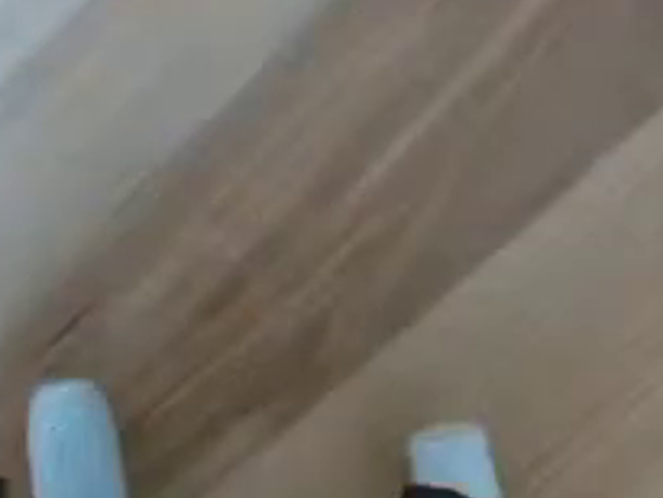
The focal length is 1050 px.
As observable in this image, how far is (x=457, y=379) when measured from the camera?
0.130m

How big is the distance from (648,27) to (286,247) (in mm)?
49

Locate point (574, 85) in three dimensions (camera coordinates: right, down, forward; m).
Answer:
(0.027, -0.019, 0.133)

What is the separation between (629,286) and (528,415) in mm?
19

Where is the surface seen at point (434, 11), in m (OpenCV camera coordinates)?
(0.011, -0.027, 0.129)

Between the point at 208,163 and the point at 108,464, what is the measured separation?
0.037 m

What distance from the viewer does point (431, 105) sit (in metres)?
0.129

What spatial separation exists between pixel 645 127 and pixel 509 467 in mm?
43

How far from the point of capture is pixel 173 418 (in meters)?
0.123

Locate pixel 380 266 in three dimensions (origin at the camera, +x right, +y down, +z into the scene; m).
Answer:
(0.005, 0.002, 0.128)

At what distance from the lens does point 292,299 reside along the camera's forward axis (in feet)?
0.413

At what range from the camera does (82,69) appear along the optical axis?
0.397 ft

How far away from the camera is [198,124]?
0.406 feet

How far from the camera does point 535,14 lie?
0.432ft

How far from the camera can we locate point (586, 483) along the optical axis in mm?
133

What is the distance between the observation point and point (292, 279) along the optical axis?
126 mm

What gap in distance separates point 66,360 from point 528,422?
2.20 inches

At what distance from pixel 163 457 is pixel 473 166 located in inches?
1.97
